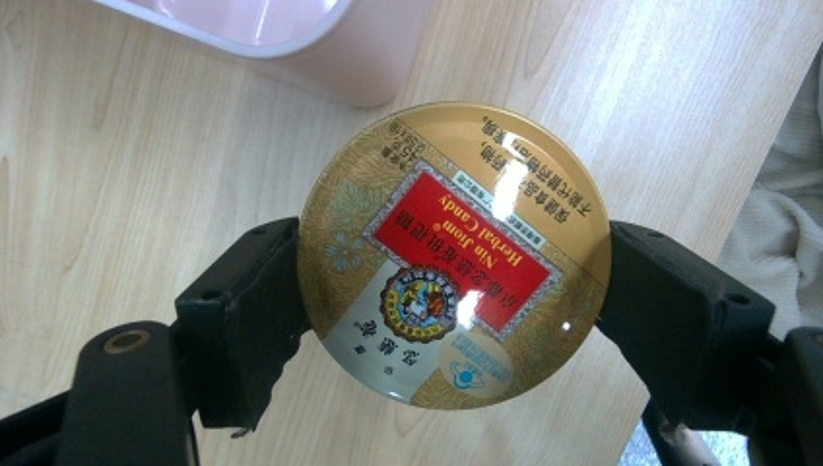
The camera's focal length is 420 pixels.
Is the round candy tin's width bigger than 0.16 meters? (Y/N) N
